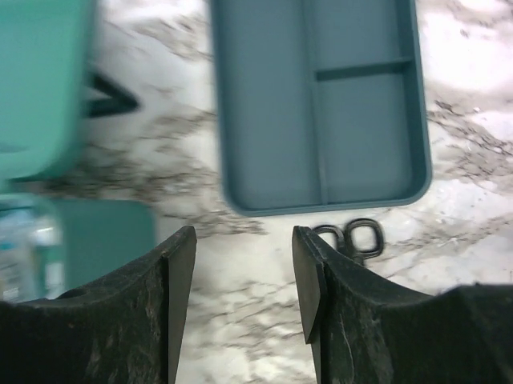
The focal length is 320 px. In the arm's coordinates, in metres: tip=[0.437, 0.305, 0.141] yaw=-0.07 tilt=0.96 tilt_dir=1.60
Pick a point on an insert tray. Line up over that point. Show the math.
Insert tray: pixel (353, 120)
Spot straight below the gripper: (266, 225)
Offset right in the picture ≈ 0.072 m
Offset up in the picture ≈ 0.085 m
Picture right, in the arm's axes = (cos(yaw), sin(yaw)) = (cos(-0.07), sin(-0.07)) = (0.998, -0.070)
Picture up, in the arm's axes = (-sin(yaw), cos(yaw)) = (0.070, 0.998)
Move = offset right × picture right + offset up × picture up = 0.072 × (0.998, -0.070) + 0.085 × (0.070, 0.998) = (0.078, 0.080) m
Target = tip + move = (0.437, 0.305) + (0.078, 0.080) = (0.515, 0.385) m
Length of the move = √(0.078² + 0.080²) = 0.112 m
Lined up to begin with (within 0.02 m)? 0.112 ≥ 0.02, so no
